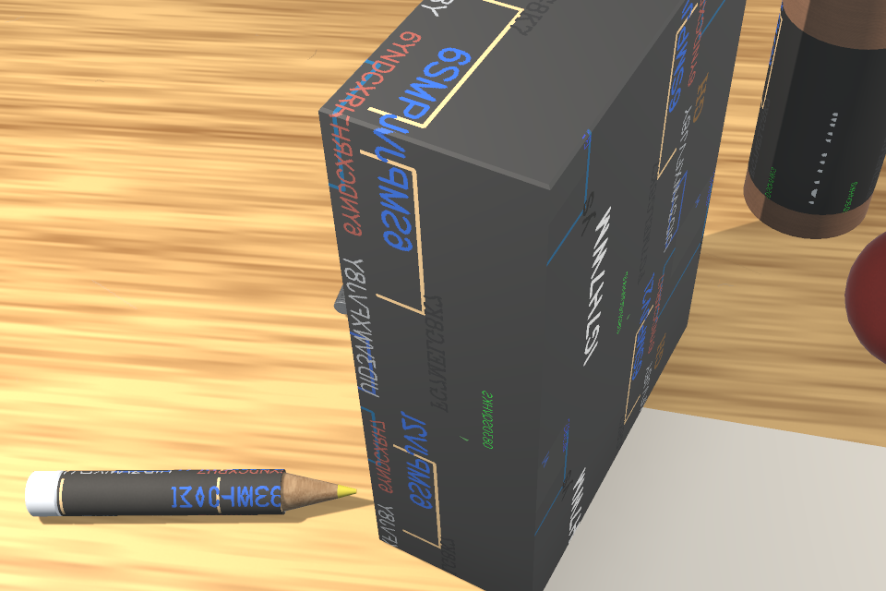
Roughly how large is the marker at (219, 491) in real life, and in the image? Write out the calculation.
Physical size: about 12.0 cm
Edge pixels: (25, 493), (355, 491)
Size in the image = sqrt((355 - 25)^2 + (493 - 491)^2) = 330 px
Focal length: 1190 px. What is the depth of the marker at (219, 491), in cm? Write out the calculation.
Depth = focal length * physical size / size in the image = 1190 * 12.0 / 330 = 43.3 cm
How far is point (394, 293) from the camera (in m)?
0.322
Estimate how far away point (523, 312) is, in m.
0.299
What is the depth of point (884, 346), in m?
0.455
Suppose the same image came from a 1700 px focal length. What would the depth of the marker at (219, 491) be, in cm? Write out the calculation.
Depth = focal length * physical size / size in the image = 1700 * 12.0 / 330 = 61.8 cm
